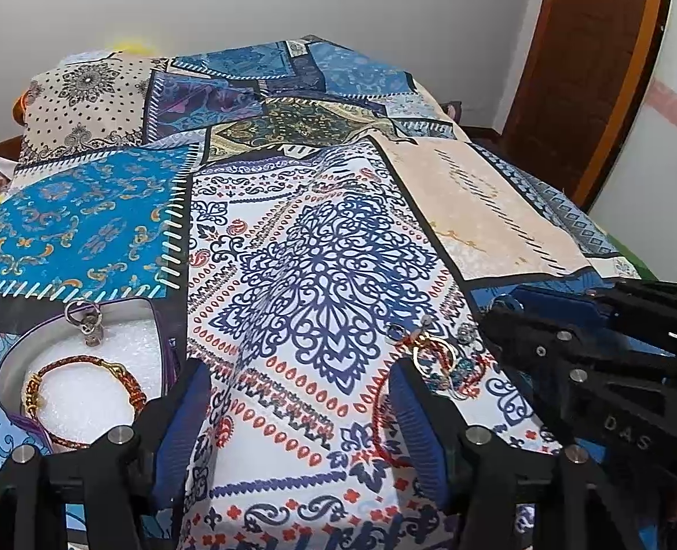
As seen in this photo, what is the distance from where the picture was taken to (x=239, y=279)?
0.723 ft

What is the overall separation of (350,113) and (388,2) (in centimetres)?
126.3

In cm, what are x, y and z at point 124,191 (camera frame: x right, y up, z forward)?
(-18.1, 7.2, 25.8)

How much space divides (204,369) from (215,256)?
0.138 metres

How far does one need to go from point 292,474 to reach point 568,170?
1.939m

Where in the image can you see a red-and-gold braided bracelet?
(84, 366)

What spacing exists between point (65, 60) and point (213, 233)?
2.041ft

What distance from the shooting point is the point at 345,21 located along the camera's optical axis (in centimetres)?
125.4

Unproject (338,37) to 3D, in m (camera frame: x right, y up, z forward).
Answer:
(0.027, 1.033, 1.307)

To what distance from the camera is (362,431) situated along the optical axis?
0.414 feet

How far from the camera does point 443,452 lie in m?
0.074

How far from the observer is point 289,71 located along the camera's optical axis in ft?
2.124

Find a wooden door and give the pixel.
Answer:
(602, 29)

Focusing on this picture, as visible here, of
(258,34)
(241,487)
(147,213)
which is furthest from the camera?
(258,34)

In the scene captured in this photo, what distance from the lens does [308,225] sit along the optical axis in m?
0.222

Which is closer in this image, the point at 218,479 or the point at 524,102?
the point at 218,479

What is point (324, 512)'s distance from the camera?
9.8 centimetres

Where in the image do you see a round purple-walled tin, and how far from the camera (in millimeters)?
(10, 366), 115 millimeters

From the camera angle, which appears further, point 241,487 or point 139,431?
point 241,487

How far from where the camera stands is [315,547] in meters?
0.087
